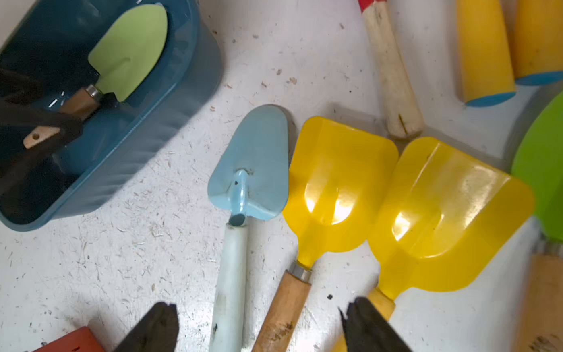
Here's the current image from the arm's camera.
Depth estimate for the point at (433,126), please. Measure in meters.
about 0.20 meters
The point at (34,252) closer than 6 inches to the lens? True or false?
false
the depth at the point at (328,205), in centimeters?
about 20 centimeters
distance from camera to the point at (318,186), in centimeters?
about 20 centimeters
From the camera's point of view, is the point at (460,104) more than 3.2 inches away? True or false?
true
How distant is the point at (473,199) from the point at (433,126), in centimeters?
about 5 centimeters
